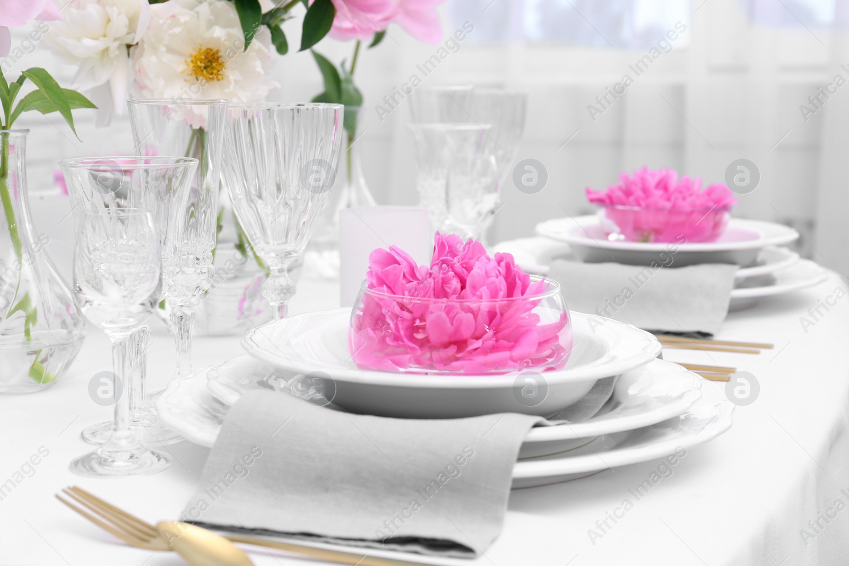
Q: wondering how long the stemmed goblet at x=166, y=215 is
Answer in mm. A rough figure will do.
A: 149 mm
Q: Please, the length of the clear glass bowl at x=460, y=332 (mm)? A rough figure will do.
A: 115 mm
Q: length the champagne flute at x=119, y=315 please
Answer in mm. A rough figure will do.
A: 136 mm
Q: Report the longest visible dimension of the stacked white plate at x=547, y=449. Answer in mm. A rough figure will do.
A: 291 mm
